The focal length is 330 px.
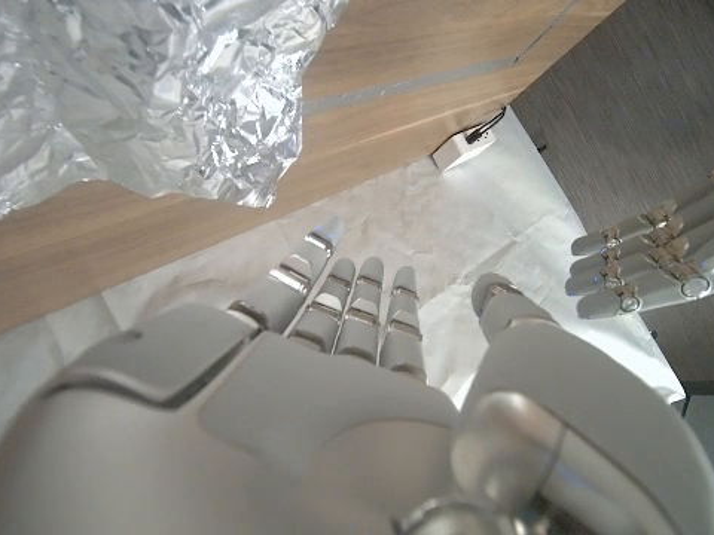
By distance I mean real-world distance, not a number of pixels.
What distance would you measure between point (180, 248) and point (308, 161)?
0.637ft

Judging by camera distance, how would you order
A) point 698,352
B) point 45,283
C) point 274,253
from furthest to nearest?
point 698,352, point 274,253, point 45,283

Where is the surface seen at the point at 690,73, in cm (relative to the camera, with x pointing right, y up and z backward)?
(138.6, 74.3, -129.9)

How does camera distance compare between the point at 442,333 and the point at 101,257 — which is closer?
the point at 101,257

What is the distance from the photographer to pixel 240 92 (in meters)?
0.220

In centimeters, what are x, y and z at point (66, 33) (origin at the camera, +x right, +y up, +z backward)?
(-12.2, 9.1, -15.2)

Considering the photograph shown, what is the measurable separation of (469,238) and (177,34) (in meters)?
0.578

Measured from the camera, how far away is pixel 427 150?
68.5 cm

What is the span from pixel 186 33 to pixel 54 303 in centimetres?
35.1

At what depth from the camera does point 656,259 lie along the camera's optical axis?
0.624ft

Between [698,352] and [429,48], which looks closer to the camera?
[429,48]

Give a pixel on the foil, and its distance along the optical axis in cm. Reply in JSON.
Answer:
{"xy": [106, 98], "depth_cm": 18.4}

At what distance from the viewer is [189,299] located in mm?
455

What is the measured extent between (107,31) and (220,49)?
0.168 ft

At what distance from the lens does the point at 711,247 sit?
6.45 inches

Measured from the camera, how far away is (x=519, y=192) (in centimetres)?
78.4

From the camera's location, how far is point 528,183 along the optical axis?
810 mm

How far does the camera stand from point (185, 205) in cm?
34.9
